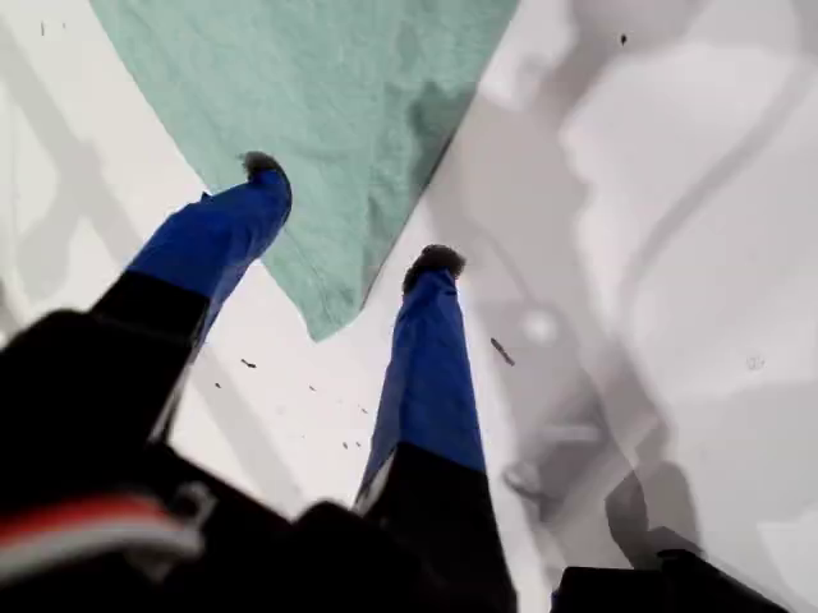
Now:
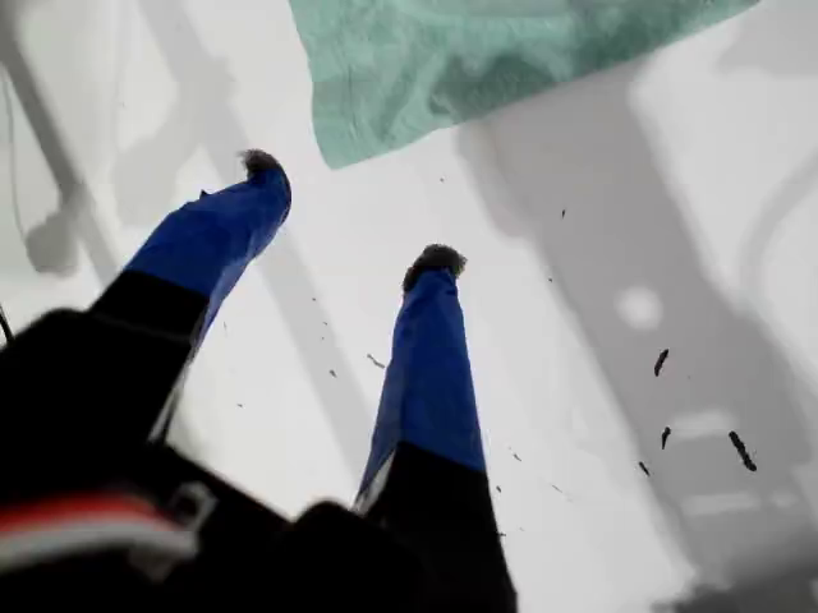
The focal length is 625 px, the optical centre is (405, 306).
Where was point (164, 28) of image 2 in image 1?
[44, 129]
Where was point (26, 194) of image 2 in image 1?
out of view
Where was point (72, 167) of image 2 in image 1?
out of view
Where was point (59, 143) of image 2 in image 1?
out of view
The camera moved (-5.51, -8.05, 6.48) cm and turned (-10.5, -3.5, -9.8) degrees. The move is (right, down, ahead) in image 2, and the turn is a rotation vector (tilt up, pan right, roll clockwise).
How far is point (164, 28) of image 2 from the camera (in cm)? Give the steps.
Match in image 1: (44, 129)
Lens distortion: small
With the camera's turn undone = (44, 129) rotated by (10.5, 3.5, 9.8) degrees = (113, -55)
Disparity in y = -55 - 28 = -83 px
Pixels from centre = -55 - 306 = -361 px
Depth = (focal length * move down - pixels from centre * move ahead) / disparity = (625 * (-8.05) - (-361) * 6.48) / (-83) = (-5031.25 - (-2339.28)) / (-83) = -2691.97 / (-83) = 32.4 cm
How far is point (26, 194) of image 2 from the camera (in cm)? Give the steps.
Match in image 1: out of view, so can't triangulate
Depth ≈ 44.1 cm
